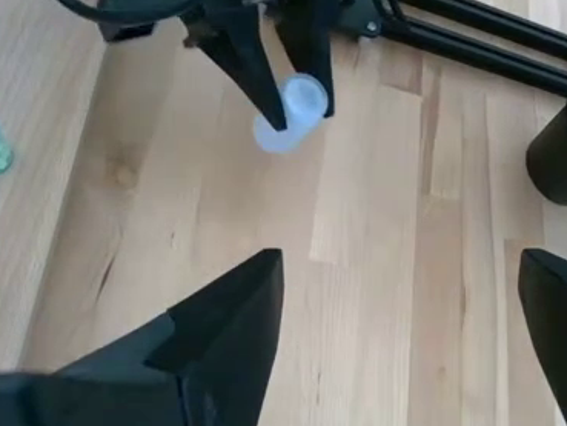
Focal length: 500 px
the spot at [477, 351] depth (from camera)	41.6 cm.
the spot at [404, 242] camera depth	43.4 cm.
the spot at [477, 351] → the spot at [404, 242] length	11.4 cm.
